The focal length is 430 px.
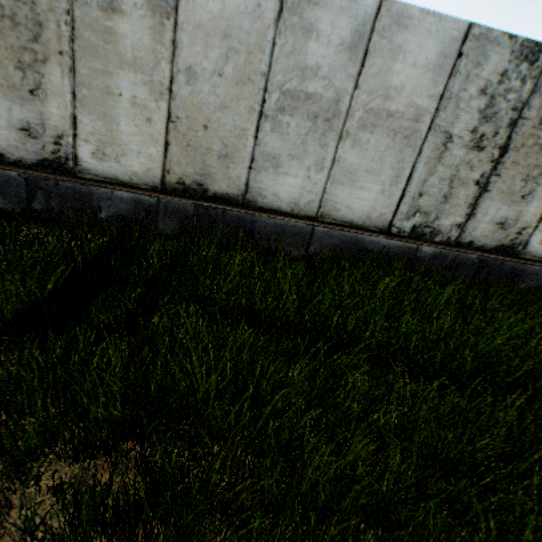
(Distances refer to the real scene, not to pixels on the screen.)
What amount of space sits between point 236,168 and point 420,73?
109 inches

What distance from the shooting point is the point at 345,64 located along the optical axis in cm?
590

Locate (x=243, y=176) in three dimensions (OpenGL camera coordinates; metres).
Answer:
(-0.42, 1.37, -6.46)

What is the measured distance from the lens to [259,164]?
6.40m

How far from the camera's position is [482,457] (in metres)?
3.65

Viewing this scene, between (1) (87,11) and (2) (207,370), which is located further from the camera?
(1) (87,11)

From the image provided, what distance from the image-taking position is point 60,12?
533 centimetres

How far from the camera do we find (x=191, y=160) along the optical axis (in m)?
6.28

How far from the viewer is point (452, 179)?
6791mm

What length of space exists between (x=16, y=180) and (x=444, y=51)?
240 inches

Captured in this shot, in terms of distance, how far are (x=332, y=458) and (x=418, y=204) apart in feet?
15.9

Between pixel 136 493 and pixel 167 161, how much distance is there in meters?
4.64

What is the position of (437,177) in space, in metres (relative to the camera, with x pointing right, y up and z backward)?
(2.54, 1.39, -6.76)

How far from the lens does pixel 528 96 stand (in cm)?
632

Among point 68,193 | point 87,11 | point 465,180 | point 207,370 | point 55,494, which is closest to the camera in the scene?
point 55,494

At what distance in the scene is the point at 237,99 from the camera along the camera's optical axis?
5.96 meters

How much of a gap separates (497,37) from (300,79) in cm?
260

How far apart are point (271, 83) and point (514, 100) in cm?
345

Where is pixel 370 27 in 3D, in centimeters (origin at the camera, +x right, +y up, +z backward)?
(125, 304, -573)

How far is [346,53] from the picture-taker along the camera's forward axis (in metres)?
5.84

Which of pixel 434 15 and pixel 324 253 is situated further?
pixel 324 253

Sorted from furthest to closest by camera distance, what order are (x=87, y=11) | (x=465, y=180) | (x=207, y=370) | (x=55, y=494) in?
(x=465, y=180) > (x=87, y=11) > (x=207, y=370) > (x=55, y=494)
